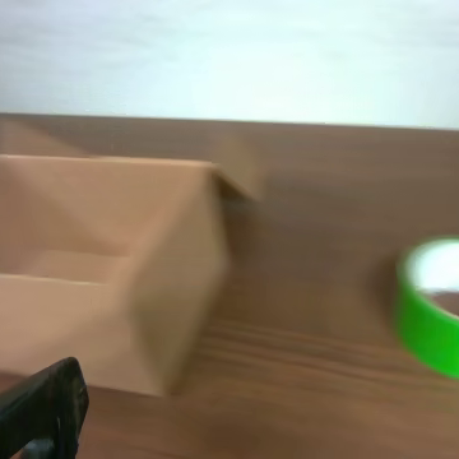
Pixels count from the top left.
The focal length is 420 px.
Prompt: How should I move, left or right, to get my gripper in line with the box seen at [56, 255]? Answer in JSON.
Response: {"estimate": "left"}

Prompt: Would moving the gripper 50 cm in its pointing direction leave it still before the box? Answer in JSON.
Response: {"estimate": false}

